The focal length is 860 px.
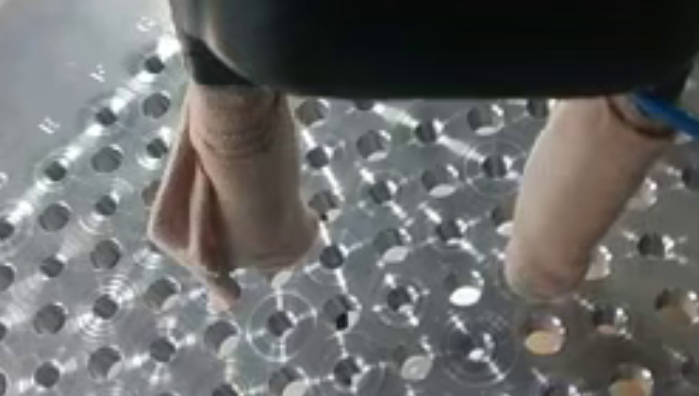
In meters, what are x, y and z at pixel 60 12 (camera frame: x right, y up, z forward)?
(-0.087, 0.056, 0.261)

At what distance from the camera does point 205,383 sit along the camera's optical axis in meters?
0.195

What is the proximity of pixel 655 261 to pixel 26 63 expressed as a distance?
0.598 feet

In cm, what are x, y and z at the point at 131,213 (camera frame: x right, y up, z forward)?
(-5.6, -0.4, 22.1)

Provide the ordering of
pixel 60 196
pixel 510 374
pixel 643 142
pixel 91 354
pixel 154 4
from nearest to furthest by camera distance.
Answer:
1. pixel 643 142
2. pixel 510 374
3. pixel 91 354
4. pixel 60 196
5. pixel 154 4

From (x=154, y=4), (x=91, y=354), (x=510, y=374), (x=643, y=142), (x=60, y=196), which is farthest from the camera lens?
(x=154, y=4)

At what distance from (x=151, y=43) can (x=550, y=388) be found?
0.146m

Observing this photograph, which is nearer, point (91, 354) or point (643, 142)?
point (643, 142)

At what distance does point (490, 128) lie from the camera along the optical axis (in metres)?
0.211

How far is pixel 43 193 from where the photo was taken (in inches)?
9.04

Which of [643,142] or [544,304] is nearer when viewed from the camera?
[643,142]

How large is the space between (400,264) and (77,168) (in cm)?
9.4

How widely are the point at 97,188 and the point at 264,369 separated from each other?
7.1 cm

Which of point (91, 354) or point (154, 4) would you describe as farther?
point (154, 4)

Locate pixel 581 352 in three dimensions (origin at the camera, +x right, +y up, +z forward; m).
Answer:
(0.049, -0.032, 0.181)

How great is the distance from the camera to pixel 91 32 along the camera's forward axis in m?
0.254

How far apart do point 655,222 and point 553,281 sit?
1.82 inches

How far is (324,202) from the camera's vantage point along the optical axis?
211 millimetres

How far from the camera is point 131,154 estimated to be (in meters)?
0.230

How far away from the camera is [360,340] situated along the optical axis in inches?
7.57

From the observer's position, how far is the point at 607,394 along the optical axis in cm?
17.5

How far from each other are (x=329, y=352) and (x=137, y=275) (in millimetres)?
54

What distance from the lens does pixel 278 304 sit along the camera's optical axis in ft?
0.658
